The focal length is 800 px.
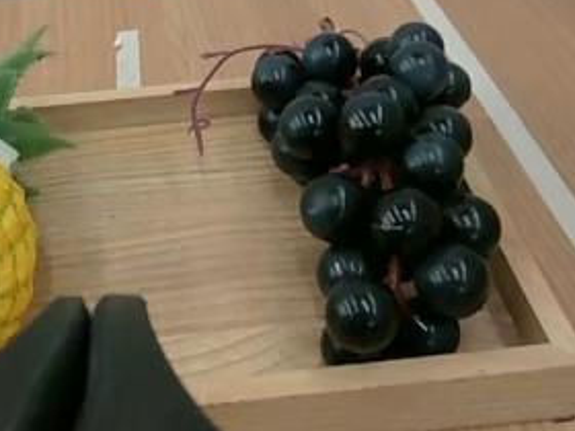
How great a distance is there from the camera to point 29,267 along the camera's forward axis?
24.2 cm

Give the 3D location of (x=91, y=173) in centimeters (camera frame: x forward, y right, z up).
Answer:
(32.0, -8.0, 1.7)

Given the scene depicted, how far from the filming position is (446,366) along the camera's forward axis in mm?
238

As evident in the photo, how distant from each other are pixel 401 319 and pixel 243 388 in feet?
0.16

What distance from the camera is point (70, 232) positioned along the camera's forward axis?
296 millimetres

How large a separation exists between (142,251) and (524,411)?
0.13 m

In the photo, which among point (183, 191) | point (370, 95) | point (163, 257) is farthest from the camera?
point (183, 191)

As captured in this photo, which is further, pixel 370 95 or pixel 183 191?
pixel 183 191

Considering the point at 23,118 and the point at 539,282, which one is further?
the point at 23,118

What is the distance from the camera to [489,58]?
0.40 metres

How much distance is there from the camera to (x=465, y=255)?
0.24m

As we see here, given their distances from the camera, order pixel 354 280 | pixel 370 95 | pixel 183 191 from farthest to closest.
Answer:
pixel 183 191 → pixel 370 95 → pixel 354 280

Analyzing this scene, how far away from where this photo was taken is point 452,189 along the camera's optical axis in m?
0.25

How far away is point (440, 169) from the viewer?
0.812ft

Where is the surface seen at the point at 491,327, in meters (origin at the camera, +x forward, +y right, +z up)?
(0.268, 0.064, -0.035)

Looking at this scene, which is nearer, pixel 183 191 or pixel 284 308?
pixel 284 308

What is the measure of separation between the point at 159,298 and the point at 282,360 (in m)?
0.05

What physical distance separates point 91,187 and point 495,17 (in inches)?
9.32

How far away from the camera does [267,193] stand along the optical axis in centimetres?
31.2

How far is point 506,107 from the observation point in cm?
36.6

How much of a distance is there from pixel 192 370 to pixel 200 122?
0.413 feet

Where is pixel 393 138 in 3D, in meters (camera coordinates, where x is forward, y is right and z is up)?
(0.251, 0.032, 0.024)

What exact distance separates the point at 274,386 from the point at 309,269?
0.203ft
